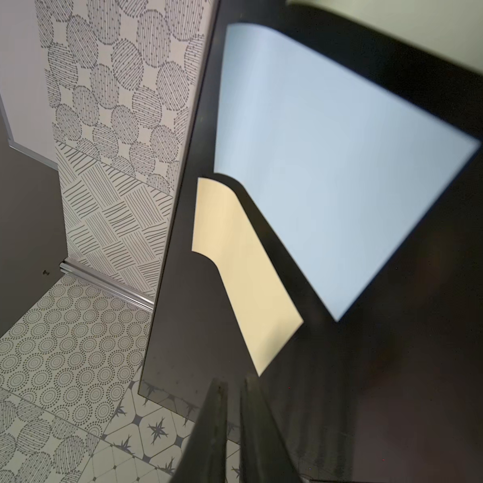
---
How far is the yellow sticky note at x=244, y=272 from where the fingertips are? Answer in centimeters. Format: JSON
{"value_cm": 4.8}

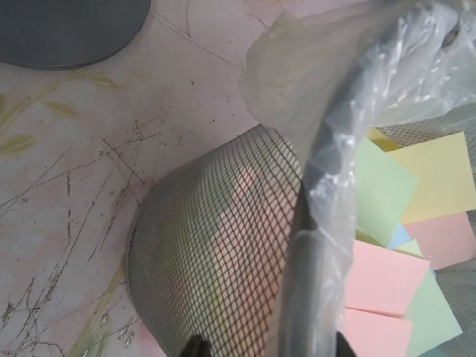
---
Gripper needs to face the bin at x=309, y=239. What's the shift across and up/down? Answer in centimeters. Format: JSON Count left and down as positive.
{"left_cm": -1.0, "down_cm": -4.0}

